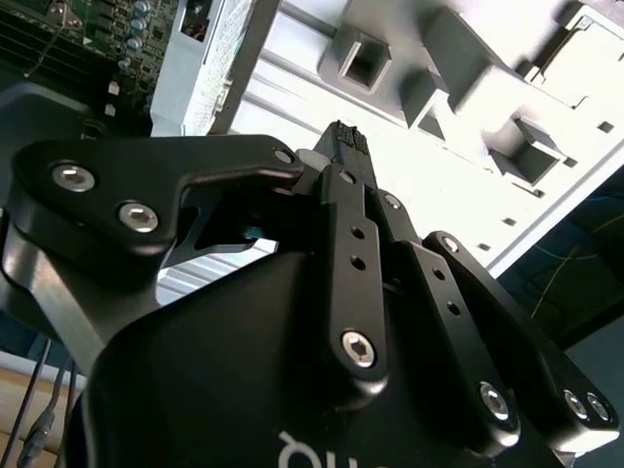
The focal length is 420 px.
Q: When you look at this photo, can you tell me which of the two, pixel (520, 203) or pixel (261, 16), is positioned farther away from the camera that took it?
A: Probably pixel (520, 203).
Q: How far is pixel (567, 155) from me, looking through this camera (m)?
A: 0.380 m.
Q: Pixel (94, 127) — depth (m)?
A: Its depth is about 0.337 m.
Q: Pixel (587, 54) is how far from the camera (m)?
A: About 0.305 m from the camera.
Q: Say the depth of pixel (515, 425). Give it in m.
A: It's about 0.073 m away.
